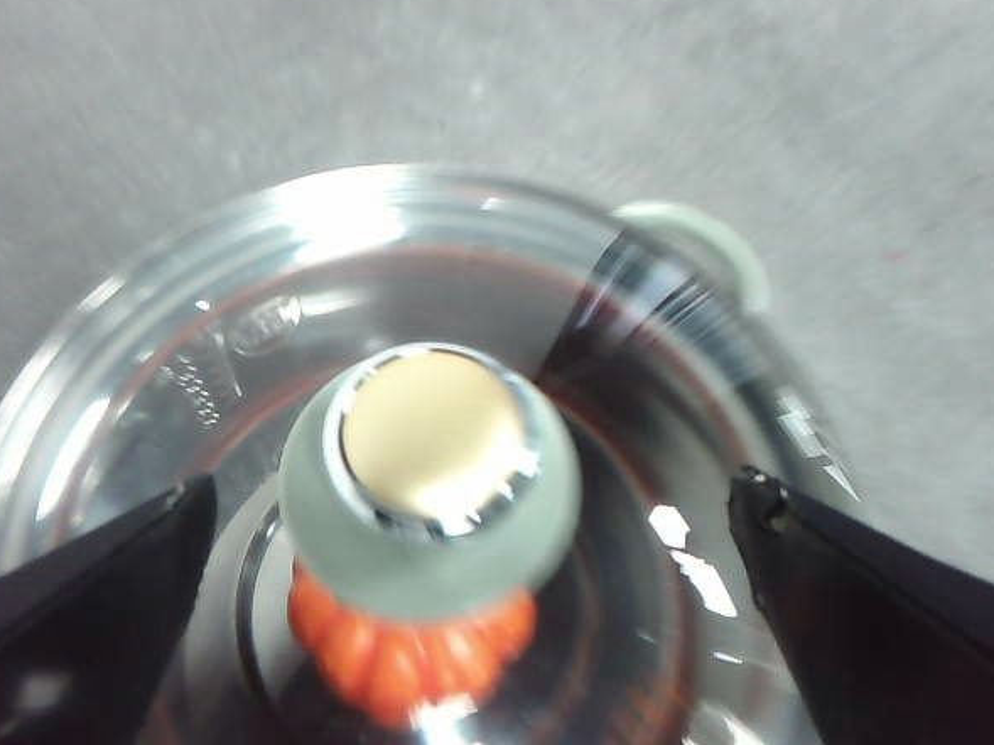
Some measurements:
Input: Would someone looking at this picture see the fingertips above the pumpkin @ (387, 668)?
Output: Yes.
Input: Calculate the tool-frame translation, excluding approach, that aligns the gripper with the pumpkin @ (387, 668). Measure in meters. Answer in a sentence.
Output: In the gripper frame, pointing the fingers straight at the pumpkin @ (387, 668) calls for a shift of 0.027m left and 0.102m down.
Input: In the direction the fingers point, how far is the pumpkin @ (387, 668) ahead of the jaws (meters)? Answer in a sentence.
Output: To be level with the pumpkin @ (387, 668), the gripper must still advance 0.067m.
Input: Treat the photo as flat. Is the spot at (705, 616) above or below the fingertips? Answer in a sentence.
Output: The spot at (705, 616) appears below the fingertips in the photo.
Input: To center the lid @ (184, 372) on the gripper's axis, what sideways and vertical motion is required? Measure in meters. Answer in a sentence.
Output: The sideways and vertical offset from the gripper's axis to the lid @ (184, 372) is 0.095m left and 0.025m down.
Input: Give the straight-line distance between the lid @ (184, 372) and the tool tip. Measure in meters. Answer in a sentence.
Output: The lid @ (184, 372) is located 0.151m from the end effector's fingertips.
